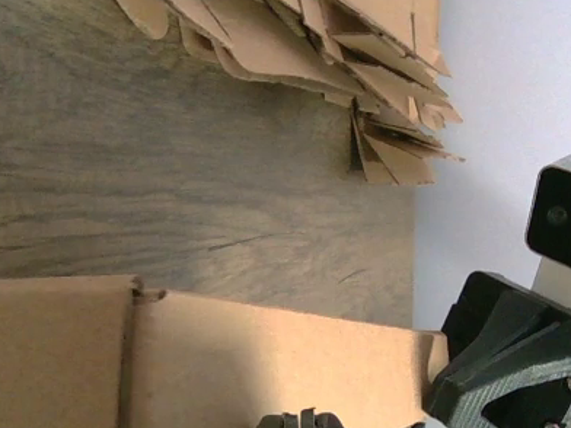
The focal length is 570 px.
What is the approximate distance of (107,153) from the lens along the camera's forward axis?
245mm

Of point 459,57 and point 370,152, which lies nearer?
point 370,152

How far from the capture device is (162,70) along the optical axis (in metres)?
0.276

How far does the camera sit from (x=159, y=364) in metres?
0.072

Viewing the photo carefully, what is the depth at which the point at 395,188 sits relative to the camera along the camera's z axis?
617mm

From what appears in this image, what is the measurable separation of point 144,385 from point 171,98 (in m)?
0.228

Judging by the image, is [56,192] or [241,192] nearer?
[56,192]

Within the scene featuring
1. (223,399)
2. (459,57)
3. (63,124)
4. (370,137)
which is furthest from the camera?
(459,57)

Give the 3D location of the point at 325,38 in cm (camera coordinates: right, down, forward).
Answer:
(2.3, -10.1, 33.3)

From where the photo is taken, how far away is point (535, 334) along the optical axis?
21.8cm

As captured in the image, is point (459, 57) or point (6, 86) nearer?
point (6, 86)

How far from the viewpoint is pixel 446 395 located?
18.8 cm

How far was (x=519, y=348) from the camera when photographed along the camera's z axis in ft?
0.685

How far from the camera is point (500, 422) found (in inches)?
8.58

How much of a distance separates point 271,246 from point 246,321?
28.2 cm

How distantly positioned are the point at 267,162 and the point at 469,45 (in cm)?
44.3

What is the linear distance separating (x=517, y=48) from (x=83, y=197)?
59.9 cm

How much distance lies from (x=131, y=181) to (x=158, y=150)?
0.078 ft

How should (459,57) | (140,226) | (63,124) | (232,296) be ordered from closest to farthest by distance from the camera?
(63,124)
(140,226)
(232,296)
(459,57)

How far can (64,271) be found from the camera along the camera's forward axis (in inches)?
8.87

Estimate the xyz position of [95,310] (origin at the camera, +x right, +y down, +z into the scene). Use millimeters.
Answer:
(-25, 13, 75)

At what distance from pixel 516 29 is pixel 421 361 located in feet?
1.941

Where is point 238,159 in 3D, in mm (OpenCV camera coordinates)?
(-28, -32, 337)
